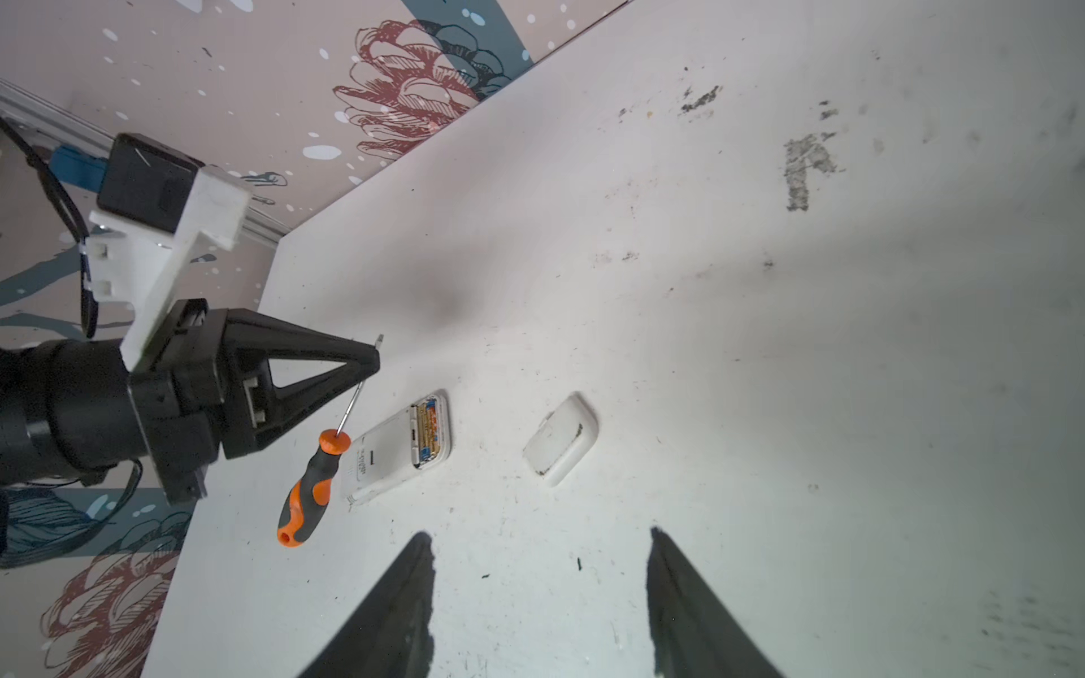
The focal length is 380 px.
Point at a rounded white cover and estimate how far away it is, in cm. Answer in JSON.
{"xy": [560, 439], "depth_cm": 24.1}
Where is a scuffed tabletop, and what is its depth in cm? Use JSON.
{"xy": [704, 294], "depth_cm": 22.5}
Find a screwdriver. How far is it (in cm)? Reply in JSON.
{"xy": [312, 488], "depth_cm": 25.0}
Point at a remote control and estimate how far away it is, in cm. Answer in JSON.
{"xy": [387, 455], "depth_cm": 32.5}
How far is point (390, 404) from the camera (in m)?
0.372
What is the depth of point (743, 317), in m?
0.209
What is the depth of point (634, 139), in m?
0.292
